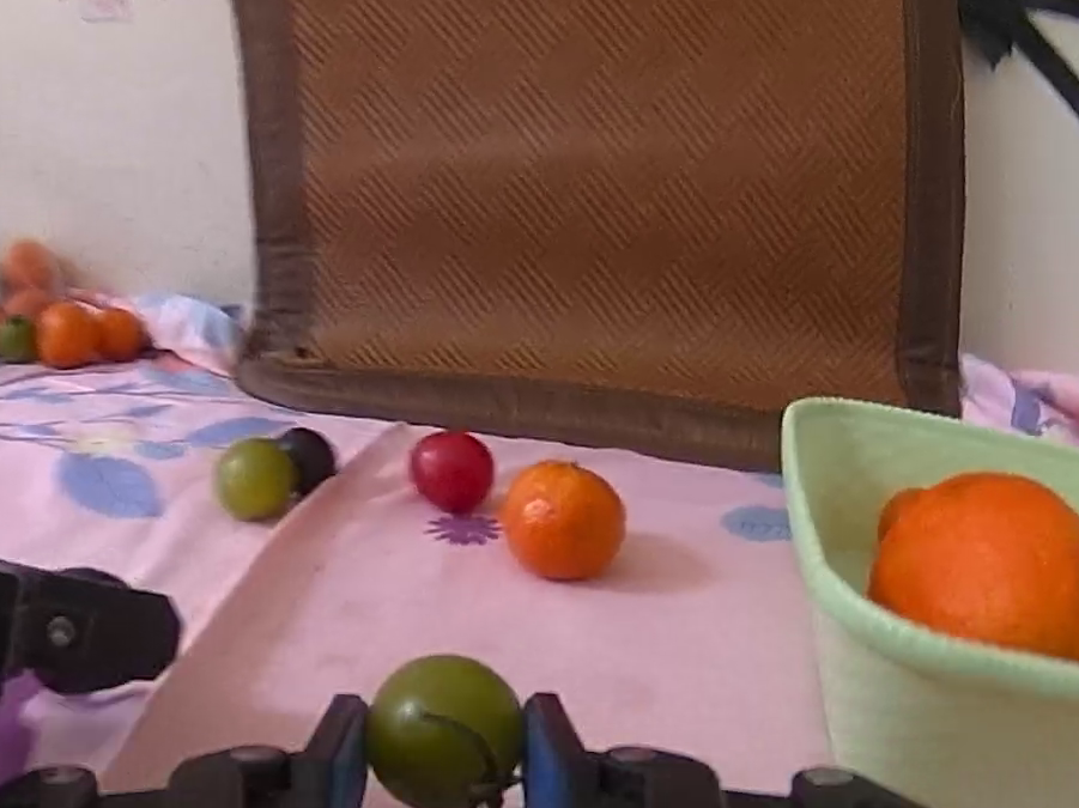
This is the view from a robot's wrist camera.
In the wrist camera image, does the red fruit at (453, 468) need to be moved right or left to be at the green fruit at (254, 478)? left
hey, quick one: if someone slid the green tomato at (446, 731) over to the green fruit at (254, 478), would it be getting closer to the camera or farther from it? farther
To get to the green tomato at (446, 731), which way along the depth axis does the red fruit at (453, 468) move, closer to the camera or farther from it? closer
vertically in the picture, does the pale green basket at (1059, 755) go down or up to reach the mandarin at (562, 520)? up
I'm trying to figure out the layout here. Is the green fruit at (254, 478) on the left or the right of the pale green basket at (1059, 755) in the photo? left
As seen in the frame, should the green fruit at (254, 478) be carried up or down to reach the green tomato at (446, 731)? down
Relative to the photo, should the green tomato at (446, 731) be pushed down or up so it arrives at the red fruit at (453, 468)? up
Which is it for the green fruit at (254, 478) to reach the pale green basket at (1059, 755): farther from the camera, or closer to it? closer
